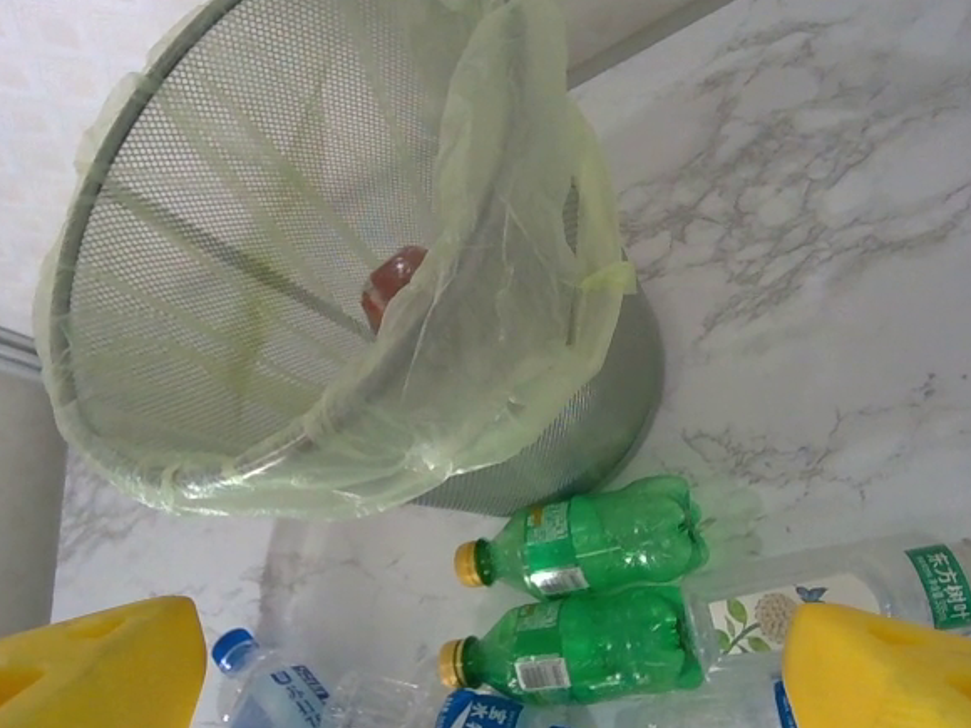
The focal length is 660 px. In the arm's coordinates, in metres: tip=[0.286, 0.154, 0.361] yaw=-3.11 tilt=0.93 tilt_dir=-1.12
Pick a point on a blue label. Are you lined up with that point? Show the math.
Blue label: at (477, 723)
Going straight down, the gripper lands at: (789, 651)
Gap right in the picture ~ -0.169 m
Gap up in the picture ~ -0.040 m
Picture right, in the arm's axes = (cos(yaw), sin(yaw)) = (cos(-3.11), sin(-3.11)) = (-1.000, -0.032)
Picture up, in the arm's axes = (-sin(yaw), cos(yaw)) = (0.032, -1.000)
Move = gap right * picture right + gap up * picture up = -0.169 * (-1.000, -0.032) + (-0.040) * (0.032, -1.000) = (0.168, 0.045) m
Goal = tip + move = (0.286, 0.154) + (0.168, 0.045) = (0.454, 0.199) m
Length of the move = sqrt(0.168**2 + 0.045**2) = 0.174 m
Lined up (within 0.02 m)? 0.174 >= 0.02, so no
